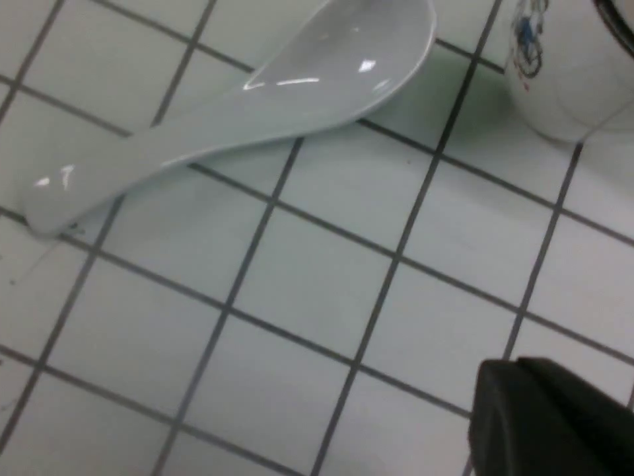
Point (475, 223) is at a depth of 21 centimeters.
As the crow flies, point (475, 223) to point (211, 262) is 9 centimeters.
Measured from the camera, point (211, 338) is 20 centimeters away.
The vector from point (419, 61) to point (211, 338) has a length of 12 centimeters.
